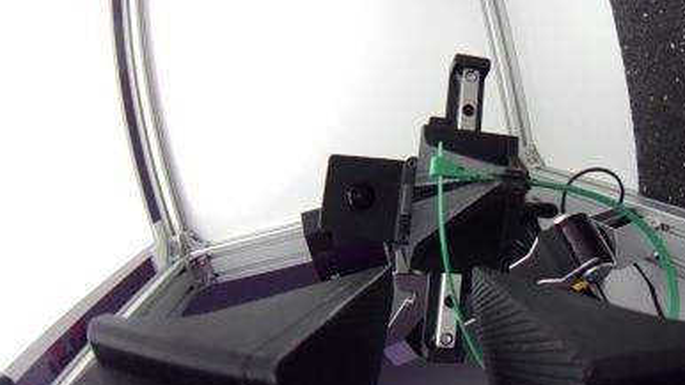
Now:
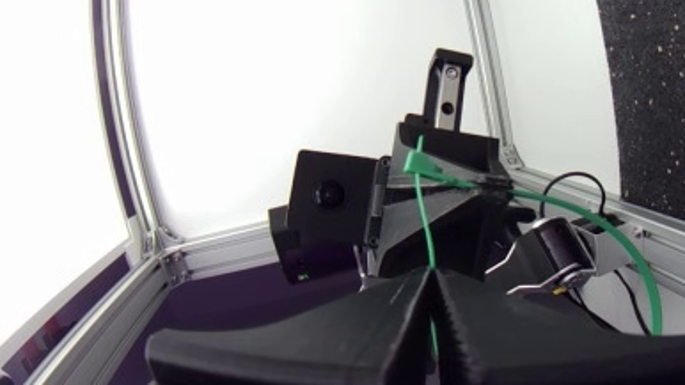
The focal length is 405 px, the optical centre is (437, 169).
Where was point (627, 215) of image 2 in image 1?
[645, 209]
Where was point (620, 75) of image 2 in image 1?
[635, 72]
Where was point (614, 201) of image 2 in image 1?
[633, 196]
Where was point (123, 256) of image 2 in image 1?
[148, 260]
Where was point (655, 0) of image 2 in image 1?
out of view
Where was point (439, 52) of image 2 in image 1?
[458, 57]
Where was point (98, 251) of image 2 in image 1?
[124, 256]
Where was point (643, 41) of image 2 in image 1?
[656, 39]
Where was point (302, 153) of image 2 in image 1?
[333, 158]
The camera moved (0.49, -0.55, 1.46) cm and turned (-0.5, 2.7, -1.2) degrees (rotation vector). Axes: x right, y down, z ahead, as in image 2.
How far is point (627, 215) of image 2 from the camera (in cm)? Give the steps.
Same point in image 1: (645, 209)
Lens distortion: too large to triangulate
Depth by eye ≈ 46.5 cm
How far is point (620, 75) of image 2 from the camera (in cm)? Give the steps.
Same point in image 1: (635, 72)
Lens distortion: too large to triangulate
Depth by eye ≈ 44.9 cm
